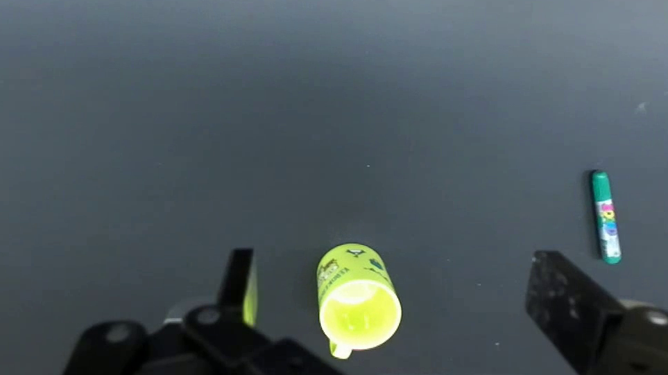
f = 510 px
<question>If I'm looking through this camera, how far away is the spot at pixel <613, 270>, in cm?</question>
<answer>roughly 65.9 cm</answer>
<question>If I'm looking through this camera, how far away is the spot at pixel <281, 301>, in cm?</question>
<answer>roughly 63.8 cm</answer>
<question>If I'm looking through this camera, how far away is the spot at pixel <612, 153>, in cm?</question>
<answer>roughly 60.8 cm</answer>
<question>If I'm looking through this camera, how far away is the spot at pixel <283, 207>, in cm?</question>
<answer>roughly 59.7 cm</answer>
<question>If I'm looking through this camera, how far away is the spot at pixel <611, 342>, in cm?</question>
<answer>roughly 10.2 cm</answer>
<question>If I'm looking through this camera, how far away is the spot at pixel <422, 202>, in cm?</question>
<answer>roughly 60.9 cm</answer>
